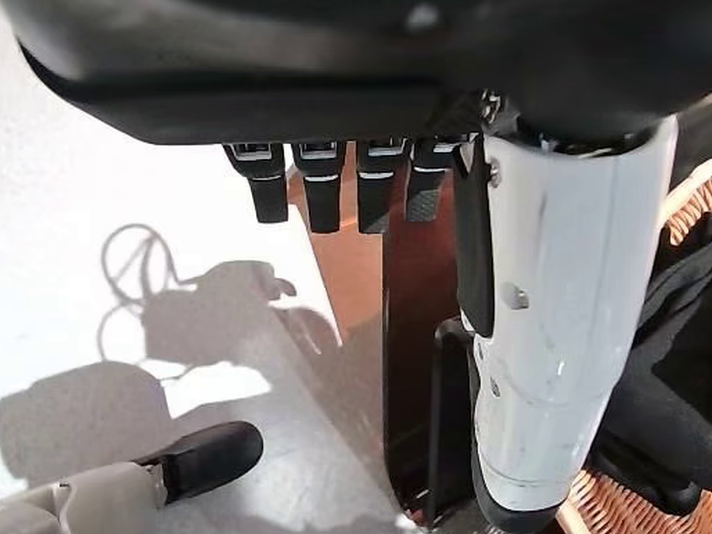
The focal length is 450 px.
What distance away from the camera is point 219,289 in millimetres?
529

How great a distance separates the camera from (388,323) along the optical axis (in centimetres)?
39.6

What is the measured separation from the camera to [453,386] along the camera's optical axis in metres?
0.354

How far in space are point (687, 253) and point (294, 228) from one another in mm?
418

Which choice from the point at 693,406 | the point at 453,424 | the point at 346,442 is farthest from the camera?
the point at 346,442

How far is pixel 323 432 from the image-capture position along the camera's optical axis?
1.753ft

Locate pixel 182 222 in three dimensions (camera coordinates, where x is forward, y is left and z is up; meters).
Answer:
(0.532, 0.207, 0.054)

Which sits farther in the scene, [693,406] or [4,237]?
[4,237]

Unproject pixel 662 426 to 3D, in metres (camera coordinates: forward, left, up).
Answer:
(0.223, -0.150, -0.078)

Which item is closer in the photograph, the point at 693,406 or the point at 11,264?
the point at 693,406

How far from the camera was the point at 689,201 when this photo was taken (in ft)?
0.977

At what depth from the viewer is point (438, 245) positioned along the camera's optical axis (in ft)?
1.194

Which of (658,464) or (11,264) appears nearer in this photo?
(658,464)

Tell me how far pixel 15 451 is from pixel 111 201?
0.885 ft

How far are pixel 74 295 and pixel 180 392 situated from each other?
0.503ft

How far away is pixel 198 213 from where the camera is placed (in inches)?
21.31

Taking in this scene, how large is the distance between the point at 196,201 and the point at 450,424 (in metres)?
0.383

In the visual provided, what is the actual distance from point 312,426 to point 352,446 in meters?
0.055

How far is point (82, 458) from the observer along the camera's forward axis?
44.5cm

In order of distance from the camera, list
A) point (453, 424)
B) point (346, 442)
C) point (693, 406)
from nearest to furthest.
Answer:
1. point (693, 406)
2. point (453, 424)
3. point (346, 442)

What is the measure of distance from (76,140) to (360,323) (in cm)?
40.2

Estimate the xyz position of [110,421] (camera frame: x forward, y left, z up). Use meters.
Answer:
(0.460, 0.252, -0.159)

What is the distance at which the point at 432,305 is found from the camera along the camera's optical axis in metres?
0.401
